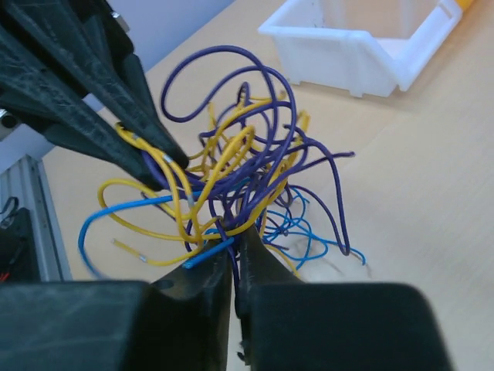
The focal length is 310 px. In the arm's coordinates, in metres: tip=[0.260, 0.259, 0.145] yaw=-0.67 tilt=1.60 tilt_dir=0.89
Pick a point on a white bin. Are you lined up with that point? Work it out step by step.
White bin: at (369, 46)
Spot straight below the gripper: (237, 227)
Error right in the picture ≈ 0.111 m
Error up in the picture ≈ 0.203 m
Picture right, in the arm's axes = (cos(yaw), sin(yaw)) = (cos(-0.67), sin(-0.67)) = (0.784, -0.621)
Picture up, in the arm's axes = (-sin(yaw), cos(yaw)) = (0.621, 0.784)
Move = error right × picture right + error up × picture up = 0.111 × (0.784, -0.621) + 0.203 × (0.621, 0.784) = (0.213, 0.090) m
Target = tip + move = (0.260, 0.259) + (0.213, 0.090) = (0.473, 0.349) m
Distance to move = √(0.213² + 0.090²) = 0.231 m
Lined up (within 0.02 m)? 0.231 ≥ 0.02, so no
